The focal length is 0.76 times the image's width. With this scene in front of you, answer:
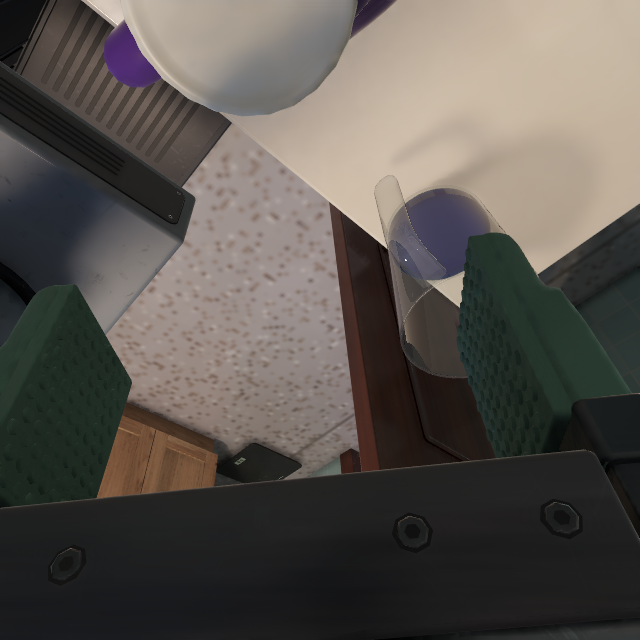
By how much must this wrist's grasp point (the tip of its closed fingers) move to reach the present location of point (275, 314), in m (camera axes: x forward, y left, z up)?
(1.572, 0.144, 0.018)

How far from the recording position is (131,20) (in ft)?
0.385

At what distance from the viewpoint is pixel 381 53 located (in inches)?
15.17

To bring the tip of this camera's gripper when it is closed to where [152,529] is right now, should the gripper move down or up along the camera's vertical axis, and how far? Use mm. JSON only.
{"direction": "down", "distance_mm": 28}

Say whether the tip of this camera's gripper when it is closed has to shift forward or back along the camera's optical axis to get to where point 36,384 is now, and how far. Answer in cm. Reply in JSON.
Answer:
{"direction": "back", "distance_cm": 3.0}

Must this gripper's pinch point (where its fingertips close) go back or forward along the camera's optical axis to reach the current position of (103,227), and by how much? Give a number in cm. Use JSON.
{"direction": "forward", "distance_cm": 27.0}

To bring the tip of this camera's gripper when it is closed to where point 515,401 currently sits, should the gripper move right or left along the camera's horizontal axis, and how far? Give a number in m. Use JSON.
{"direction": "right", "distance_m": 0.047}

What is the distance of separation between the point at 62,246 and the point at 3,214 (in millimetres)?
47

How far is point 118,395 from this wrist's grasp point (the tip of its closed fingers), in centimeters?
5.1

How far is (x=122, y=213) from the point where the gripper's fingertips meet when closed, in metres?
0.313

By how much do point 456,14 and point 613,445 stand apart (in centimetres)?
39.3

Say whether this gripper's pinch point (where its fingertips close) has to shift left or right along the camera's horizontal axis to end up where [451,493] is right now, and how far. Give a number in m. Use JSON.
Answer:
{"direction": "right", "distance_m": 0.027}

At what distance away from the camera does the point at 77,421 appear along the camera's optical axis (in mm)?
114

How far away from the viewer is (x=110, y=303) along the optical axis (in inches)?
17.88

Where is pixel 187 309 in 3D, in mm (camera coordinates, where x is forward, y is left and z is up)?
(1670, 450, 36)

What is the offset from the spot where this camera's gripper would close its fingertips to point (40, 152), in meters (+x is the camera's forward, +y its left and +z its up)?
(0.228, 0.194, 0.121)

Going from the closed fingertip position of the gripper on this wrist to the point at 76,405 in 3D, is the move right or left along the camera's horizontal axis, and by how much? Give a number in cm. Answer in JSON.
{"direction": "left", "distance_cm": 4.6}

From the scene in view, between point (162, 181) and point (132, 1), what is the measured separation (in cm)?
34.6

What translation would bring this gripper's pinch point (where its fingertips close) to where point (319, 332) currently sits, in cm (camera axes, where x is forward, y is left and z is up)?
(163.9, -0.8, -4.6)

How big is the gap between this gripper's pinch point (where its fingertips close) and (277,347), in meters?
1.690
